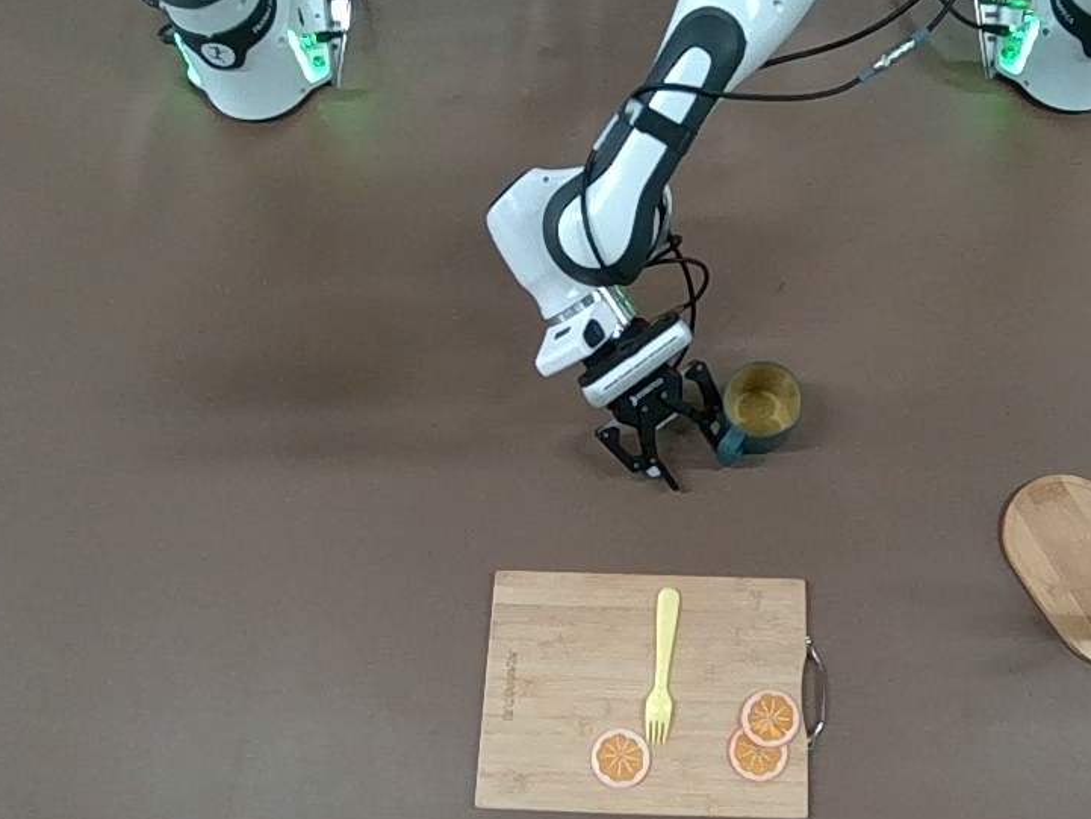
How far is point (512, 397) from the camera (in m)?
1.157
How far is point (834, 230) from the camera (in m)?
1.223
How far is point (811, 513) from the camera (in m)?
1.098
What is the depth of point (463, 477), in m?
1.120
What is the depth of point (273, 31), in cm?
120.7
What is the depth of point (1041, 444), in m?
1.119
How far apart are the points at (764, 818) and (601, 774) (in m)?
0.166
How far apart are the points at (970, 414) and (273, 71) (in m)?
0.945
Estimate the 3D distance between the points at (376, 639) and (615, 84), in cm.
74.9
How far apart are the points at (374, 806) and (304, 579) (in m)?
0.250
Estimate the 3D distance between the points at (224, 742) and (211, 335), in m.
0.469
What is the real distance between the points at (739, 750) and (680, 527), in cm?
24.2
